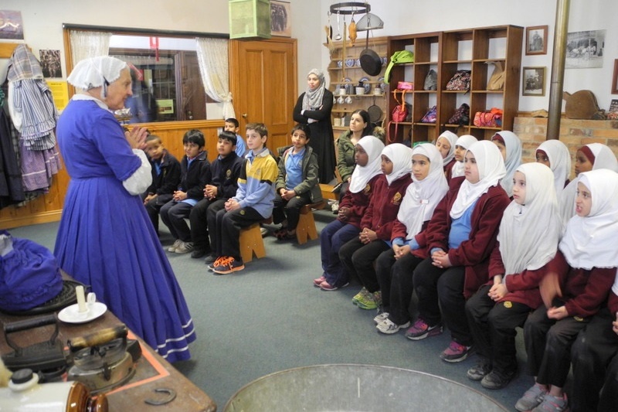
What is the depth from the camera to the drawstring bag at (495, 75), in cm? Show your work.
Opposite edges: (500, 60), (494, 90)
Physical size across the view ≈ 33.1 cm
Size in pixels = √((500 − 494)² + (90 − 60)²) = 31 px
Focal length ≈ 550 px
Distance = focal length × physical size ÷ size in pixels = 550 × 33.1 ÷ 31 = 587.3 cm
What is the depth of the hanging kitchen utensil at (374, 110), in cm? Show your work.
Opposite edges: (372, 97), (381, 122)
Physical size across the view ≈ 35.6 cm
Size in pixels = √((381 − 372)² + (122 − 97)²) = 27 px
Distance = focal length × physical size ÷ size in pixels = 550 × 35.6 ÷ 27 = 725.2 cm
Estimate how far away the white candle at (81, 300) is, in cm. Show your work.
Opposite edges: (78, 285), (83, 312)
Physical size across the view ≈ 8.1 cm
Size in pixels = √((83 − 78)² + (312 − 285)²) = 27 px
Distance = focal length × physical size ÷ size in pixels = 550 × 8.1 ÷ 27 = 165.0 cm
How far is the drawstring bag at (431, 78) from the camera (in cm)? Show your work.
Opposite edges: (430, 69), (430, 90)
Physical size across the view ≈ 26.2 cm
Size in pixels = 90 − 69 = 21 px
Distance = focal length × physical size ÷ size in pixels = 550 × 26.2 ÷ 21 = 686.2 cm
